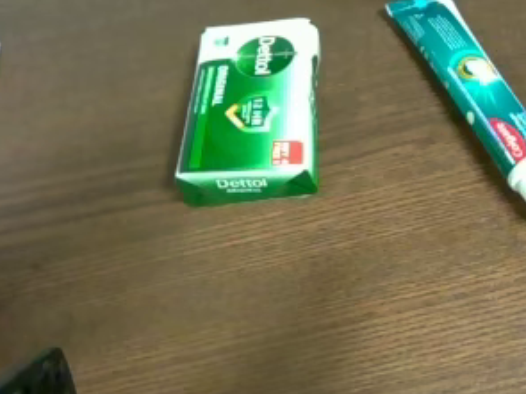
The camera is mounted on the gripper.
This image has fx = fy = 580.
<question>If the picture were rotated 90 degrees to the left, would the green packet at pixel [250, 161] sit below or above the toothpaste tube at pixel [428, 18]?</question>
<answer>below</answer>
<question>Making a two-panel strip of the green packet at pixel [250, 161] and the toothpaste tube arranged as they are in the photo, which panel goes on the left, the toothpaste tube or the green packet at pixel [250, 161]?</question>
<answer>the green packet</answer>
